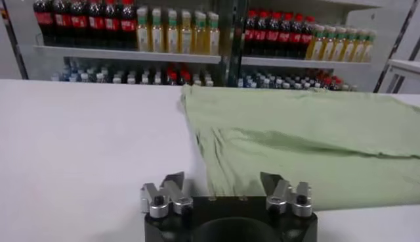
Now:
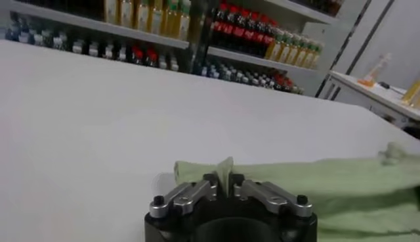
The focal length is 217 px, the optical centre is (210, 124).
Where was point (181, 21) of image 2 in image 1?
[210, 36]
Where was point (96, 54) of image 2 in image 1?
[134, 82]
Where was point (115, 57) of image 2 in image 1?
[151, 82]
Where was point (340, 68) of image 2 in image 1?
[401, 54]
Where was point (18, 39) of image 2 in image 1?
[68, 80]
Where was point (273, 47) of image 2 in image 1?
[313, 45]
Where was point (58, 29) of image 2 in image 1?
[100, 66]
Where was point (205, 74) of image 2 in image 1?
[241, 86]
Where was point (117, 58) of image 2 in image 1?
[153, 83]
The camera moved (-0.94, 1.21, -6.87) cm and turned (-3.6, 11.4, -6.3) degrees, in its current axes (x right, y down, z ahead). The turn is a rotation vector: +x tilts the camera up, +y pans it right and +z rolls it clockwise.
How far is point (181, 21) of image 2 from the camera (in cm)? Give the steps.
In image 1: (210, 36)
Lens distortion: small
With the camera's turn undone = (210, 36) rotated by (3.6, -11.4, 6.3) degrees = (177, 16)
Parallax in y = 16 − 21 = -5 px, too small to triangulate
Depth by eye ≈ 116.6 cm
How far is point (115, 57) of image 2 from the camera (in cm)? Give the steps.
In image 1: (151, 82)
Lens distortion: small
With the camera's turn undone = (151, 82) rotated by (3.6, -11.4, 6.3) degrees = (106, 54)
Parallax in x = 106 − 115 = -9 px, too small to triangulate
Depth by eye ≈ 117.2 cm
